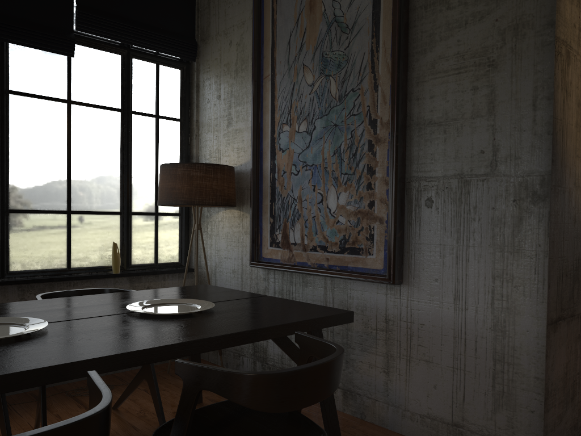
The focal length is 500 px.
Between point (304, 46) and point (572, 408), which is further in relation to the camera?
point (304, 46)

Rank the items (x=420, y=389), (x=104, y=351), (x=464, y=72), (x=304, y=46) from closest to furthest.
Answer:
(x=104, y=351) < (x=464, y=72) < (x=420, y=389) < (x=304, y=46)

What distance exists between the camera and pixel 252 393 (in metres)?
1.88

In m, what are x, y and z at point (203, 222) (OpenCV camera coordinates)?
(-0.96, -0.13, 5.53)

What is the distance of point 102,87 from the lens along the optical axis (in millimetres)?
4937

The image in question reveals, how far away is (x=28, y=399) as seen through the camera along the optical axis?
426 cm

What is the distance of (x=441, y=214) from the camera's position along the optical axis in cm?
344

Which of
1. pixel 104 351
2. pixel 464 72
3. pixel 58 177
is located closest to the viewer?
pixel 104 351

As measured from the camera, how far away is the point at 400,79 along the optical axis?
11.6 feet

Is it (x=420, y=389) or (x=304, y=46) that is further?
(x=304, y=46)

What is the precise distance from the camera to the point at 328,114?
162 inches

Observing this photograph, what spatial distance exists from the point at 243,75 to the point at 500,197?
290 centimetres

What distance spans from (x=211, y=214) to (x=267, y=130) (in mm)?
1247

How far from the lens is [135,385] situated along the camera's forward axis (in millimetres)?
3922

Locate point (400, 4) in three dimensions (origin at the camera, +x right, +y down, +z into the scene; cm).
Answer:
(77, -161, 352)

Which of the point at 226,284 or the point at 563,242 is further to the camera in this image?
the point at 226,284

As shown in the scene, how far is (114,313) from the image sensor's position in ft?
9.57

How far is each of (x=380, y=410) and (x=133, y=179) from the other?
3292 mm

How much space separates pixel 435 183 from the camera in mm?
3469

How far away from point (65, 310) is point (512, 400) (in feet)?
9.06

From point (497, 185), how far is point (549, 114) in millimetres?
497

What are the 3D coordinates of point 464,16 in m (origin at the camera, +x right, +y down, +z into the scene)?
(1.14, -1.43, 3.30)

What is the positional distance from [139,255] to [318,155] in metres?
2.28
